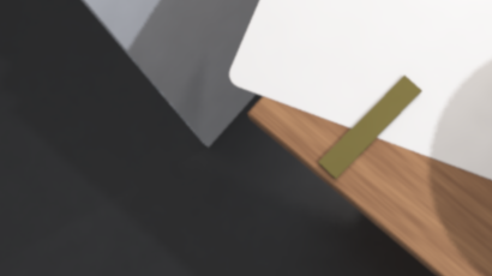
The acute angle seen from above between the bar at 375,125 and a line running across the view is 45 deg.
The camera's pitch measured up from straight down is 16 deg.
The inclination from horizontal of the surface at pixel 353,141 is 0 deg.
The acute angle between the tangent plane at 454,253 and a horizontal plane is 0 deg.
